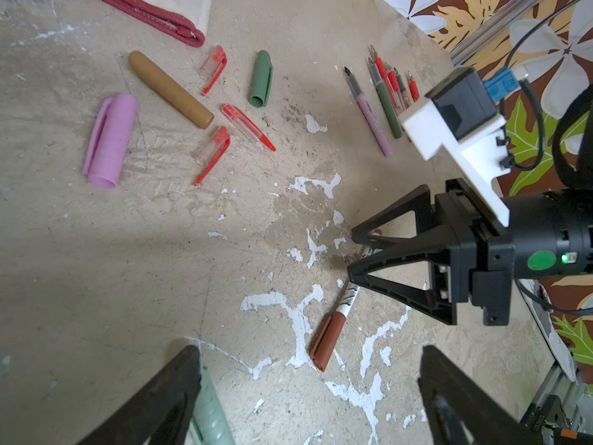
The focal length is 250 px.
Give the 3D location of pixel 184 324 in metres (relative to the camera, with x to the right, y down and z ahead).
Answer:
(-0.066, 0.056, 0.153)

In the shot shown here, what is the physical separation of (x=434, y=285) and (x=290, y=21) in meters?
0.308

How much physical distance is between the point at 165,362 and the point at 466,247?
0.182 metres

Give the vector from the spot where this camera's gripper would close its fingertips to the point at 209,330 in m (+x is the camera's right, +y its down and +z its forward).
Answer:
(-0.059, 0.013, 0.063)

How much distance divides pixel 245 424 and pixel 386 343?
141 millimetres

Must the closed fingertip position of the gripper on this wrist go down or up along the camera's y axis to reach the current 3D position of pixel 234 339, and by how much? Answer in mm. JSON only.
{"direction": "down", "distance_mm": 21}

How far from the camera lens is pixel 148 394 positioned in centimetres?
7.2

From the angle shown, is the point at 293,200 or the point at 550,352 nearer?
the point at 293,200

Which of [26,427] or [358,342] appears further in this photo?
[358,342]

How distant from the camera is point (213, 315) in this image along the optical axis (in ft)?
0.533

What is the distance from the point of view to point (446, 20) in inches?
23.13

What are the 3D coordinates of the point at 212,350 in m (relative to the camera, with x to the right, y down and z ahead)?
(-0.051, 0.073, 0.157)

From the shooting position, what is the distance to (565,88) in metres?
0.512

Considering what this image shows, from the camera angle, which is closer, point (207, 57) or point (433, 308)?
point (433, 308)

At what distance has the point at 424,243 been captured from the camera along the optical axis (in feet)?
0.519

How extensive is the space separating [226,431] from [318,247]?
13.3 cm

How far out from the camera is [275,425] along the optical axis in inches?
6.45

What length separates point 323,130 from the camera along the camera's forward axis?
27.0 centimetres

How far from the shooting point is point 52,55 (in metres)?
0.156

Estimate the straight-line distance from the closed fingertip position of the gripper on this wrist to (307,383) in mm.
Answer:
106

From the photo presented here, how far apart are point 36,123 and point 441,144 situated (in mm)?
229

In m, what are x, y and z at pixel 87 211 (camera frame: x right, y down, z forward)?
(-0.114, -0.006, 0.144)

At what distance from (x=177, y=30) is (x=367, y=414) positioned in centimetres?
32.5

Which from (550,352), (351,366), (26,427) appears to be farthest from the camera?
(550,352)

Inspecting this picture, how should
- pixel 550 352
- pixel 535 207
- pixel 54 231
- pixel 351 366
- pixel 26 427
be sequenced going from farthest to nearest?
1. pixel 550 352
2. pixel 351 366
3. pixel 535 207
4. pixel 54 231
5. pixel 26 427

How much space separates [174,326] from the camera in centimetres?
15.0

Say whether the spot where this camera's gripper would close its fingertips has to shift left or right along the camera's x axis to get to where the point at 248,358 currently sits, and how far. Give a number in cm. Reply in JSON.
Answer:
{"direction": "left", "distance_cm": 3.7}
